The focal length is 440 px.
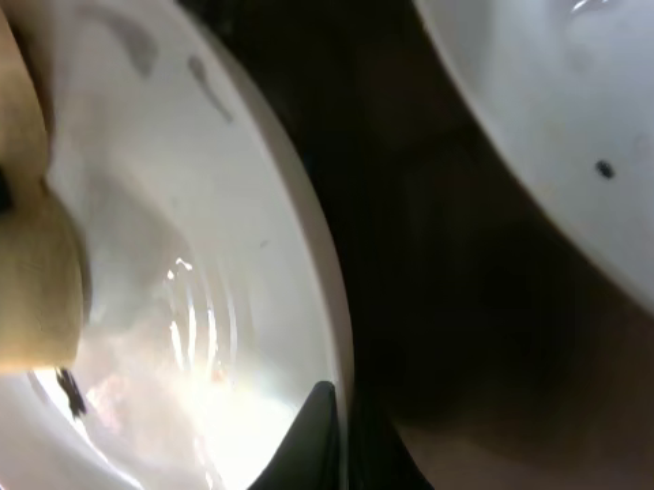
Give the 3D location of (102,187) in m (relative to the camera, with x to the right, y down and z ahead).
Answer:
(-0.065, -0.017, 0.131)

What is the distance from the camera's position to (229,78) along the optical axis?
0.318ft

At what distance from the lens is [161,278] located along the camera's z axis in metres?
0.127

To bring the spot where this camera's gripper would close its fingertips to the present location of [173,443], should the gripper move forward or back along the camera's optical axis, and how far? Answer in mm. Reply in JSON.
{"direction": "forward", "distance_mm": 47}

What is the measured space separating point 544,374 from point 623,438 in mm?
17

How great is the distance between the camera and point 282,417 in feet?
0.366

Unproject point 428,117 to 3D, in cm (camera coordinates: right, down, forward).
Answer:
(1.9, -2.4, 8.2)

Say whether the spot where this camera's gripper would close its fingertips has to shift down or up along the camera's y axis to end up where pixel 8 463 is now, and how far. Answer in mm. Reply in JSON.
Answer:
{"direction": "down", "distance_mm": 48}

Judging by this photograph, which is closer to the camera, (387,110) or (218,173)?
(387,110)

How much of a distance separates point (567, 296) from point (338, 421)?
0.047 m

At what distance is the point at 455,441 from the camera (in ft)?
0.315

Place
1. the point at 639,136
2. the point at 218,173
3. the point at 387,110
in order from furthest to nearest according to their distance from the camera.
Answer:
the point at 218,173
the point at 387,110
the point at 639,136

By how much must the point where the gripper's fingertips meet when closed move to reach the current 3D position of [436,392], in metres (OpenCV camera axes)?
(0.021, -0.002, 0.000)

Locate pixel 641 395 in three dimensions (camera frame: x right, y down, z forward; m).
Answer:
(0.056, 0.027, 0.076)

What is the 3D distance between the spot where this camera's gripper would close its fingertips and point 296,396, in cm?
1.7

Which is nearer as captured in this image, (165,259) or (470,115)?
(470,115)

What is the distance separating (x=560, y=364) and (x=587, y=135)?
0.043 meters

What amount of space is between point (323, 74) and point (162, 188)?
54mm

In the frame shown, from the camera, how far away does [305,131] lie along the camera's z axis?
0.096 m

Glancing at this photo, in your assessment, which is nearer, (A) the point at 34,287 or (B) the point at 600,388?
(B) the point at 600,388

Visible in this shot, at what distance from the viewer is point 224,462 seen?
12.9 centimetres

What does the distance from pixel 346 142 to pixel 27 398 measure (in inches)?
6.44

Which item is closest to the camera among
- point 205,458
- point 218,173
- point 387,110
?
point 387,110

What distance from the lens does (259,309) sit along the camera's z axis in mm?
109

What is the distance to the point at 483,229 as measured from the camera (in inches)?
3.24

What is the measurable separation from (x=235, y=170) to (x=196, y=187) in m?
0.014

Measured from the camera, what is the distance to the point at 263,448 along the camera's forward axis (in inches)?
4.65
